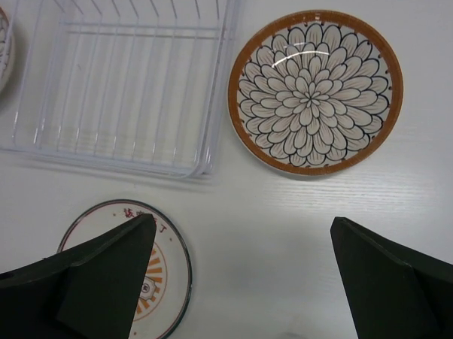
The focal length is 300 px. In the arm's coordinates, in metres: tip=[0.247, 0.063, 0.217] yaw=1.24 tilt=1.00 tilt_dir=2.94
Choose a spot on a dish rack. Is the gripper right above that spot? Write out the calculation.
Dish rack: pixel (123, 87)
Where the gripper would land: (278, 220)
Offset right in the picture: about -0.221 m
Offset up in the picture: about 0.194 m
Picture right, in the arm's axes = (cos(yaw), sin(yaw)) = (cos(1.24), sin(1.24)) = (0.325, 0.946)
Picture up, in the arm's axes = (-sin(yaw), cos(yaw)) = (-0.946, 0.325)
Move = offset right * picture right + offset up * picture up = -0.221 * (0.325, 0.946) + 0.194 * (-0.946, 0.325) = (-0.255, -0.146) m
New position = tip + move = (0.247, 0.063) + (-0.255, -0.146) = (-0.008, -0.083) m
Distance to move = sqrt((-0.255)^2 + (-0.146)^2) = 0.294 m
Lined up (within 0.02 m)? 0.294 >= 0.02, so no
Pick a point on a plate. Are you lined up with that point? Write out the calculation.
Plate: pixel (314, 93)
Where the gripper would land: (278, 220)
Offset right in the picture: about 0.051 m
Offset up in the picture: about 0.160 m
Picture right, in the arm's axes = (cos(yaw), sin(yaw)) = (cos(1.24), sin(1.24)) = (0.325, 0.946)
Picture up, in the arm's axes = (-sin(yaw), cos(yaw)) = (-0.946, 0.325)
Move = offset right * picture right + offset up * picture up = 0.051 * (0.325, 0.946) + 0.160 * (-0.946, 0.325) = (-0.135, 0.100) m
New position = tip + move = (0.247, 0.063) + (-0.135, 0.100) = (0.112, 0.163) m
Distance to move = sqrt((-0.135)^2 + 0.100^2) = 0.168 m
Lined up (within 0.02 m)? 0.168 >= 0.02, so no
